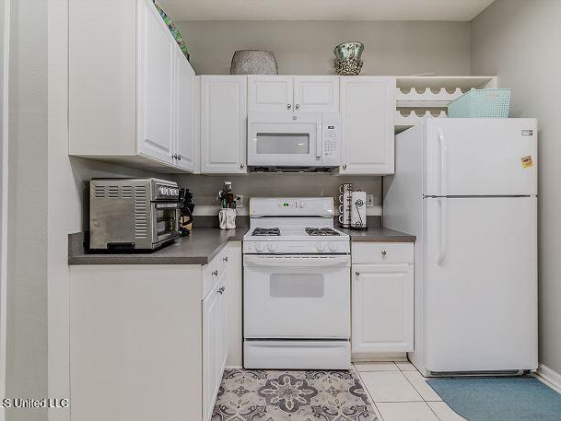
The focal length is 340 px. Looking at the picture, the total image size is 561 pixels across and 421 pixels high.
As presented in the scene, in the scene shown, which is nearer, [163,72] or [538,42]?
[163,72]

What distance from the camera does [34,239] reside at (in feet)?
4.41

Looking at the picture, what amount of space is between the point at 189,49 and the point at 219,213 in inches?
58.7

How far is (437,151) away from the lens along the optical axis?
213 cm

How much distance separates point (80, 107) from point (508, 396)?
2.77 metres

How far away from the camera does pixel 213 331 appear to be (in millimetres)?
1705

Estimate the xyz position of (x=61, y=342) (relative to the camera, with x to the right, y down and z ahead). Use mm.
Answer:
(-928, 557, 1423)

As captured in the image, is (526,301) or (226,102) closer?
(526,301)

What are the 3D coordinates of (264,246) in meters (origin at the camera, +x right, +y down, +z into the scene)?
(-0.11, 0.24, 2.27)

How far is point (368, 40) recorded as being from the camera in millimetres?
2999

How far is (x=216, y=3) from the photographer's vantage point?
270 cm

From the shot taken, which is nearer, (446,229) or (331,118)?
(446,229)

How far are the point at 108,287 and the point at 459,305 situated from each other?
2040mm

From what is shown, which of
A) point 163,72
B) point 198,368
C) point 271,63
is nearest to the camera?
point 198,368

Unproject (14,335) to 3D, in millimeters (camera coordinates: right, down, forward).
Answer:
(-1079, 507, 1362)

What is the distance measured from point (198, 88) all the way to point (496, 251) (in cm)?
239

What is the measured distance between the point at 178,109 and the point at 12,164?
982 millimetres

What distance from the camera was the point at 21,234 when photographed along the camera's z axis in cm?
134

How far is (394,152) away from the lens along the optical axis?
2692 millimetres

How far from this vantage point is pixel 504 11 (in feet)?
8.39

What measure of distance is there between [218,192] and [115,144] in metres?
1.50

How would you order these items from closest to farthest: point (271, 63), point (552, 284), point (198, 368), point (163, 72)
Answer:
point (198, 368) < point (163, 72) < point (552, 284) < point (271, 63)

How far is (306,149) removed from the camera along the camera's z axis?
8.30 ft
